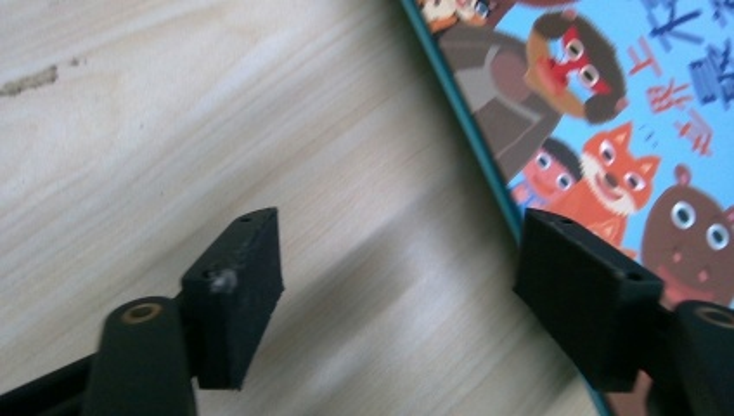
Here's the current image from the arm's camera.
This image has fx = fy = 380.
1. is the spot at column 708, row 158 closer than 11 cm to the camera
No
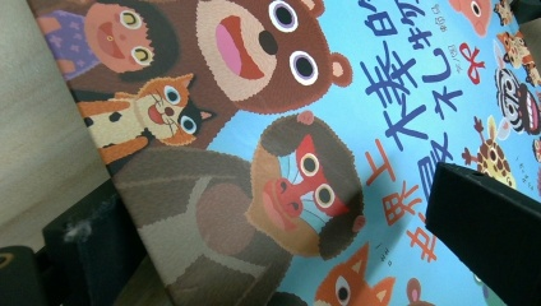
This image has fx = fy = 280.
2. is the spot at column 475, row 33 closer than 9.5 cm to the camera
No
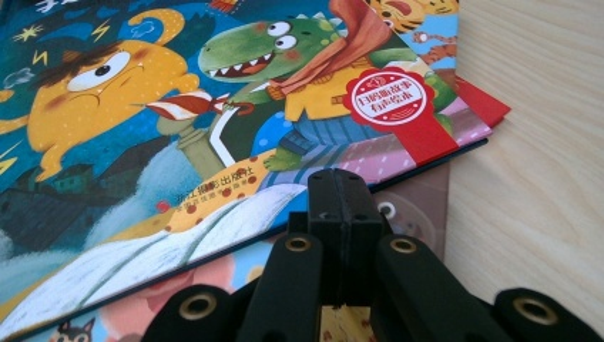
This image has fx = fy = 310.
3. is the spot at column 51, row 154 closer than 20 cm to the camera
Yes
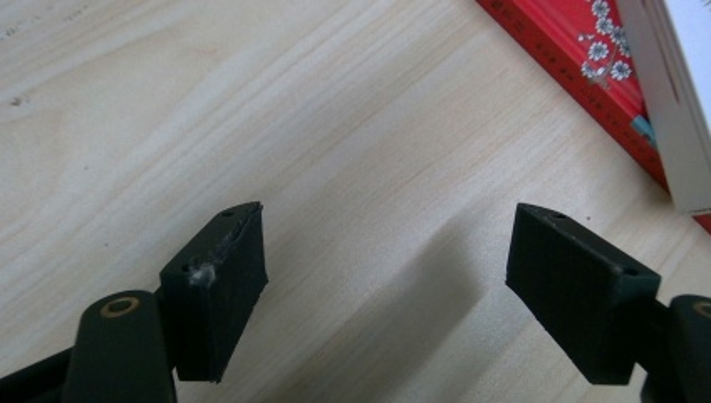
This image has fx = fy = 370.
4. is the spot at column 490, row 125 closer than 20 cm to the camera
Yes
